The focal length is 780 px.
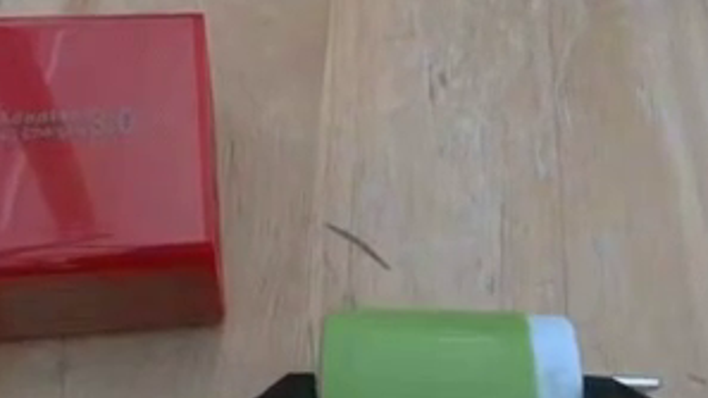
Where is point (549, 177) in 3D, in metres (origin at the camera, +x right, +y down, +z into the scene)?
(0.037, -0.004, 0.147)

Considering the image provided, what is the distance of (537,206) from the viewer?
0.470ft

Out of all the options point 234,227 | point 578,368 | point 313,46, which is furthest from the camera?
point 313,46

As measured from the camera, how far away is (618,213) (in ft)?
0.474

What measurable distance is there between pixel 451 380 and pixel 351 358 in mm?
14

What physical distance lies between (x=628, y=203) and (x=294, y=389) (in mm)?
81

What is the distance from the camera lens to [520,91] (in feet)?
0.511

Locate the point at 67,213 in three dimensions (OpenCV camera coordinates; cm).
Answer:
(-3.9, 0.2, 10.6)

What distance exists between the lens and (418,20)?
0.533ft

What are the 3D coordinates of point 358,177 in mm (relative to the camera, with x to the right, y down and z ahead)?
(1, -4, 143)

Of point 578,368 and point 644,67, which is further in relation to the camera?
point 644,67

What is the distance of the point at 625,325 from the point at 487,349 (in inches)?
1.69

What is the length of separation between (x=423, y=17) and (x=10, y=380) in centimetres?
10.4

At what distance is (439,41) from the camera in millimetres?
160

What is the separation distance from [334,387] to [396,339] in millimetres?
11

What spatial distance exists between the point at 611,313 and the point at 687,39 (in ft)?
0.223

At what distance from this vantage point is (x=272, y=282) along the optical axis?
13.1 cm

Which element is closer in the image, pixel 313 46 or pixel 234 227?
pixel 234 227

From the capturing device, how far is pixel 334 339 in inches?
4.10

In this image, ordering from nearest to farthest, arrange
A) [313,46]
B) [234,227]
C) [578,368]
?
[578,368]
[234,227]
[313,46]

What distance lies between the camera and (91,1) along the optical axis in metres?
0.157

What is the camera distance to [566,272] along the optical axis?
0.137m

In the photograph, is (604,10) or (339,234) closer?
(339,234)
